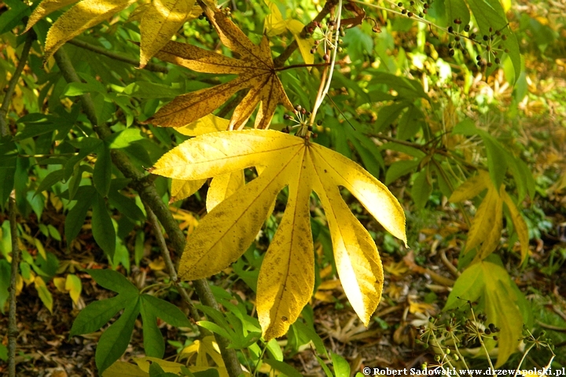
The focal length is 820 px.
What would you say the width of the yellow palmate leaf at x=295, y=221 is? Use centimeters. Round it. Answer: Around 19 cm, I'd say.
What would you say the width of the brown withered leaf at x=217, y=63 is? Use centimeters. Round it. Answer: Around 11 cm, I'd say.
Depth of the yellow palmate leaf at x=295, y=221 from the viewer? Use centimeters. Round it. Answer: I'd estimate 63 cm.
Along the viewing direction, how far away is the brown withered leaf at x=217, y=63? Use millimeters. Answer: 662 mm, roughly.
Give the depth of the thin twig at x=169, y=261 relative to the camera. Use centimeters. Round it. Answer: Around 92 cm.
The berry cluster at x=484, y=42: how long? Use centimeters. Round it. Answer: I make the berry cluster at x=484, y=42 about 6 cm.
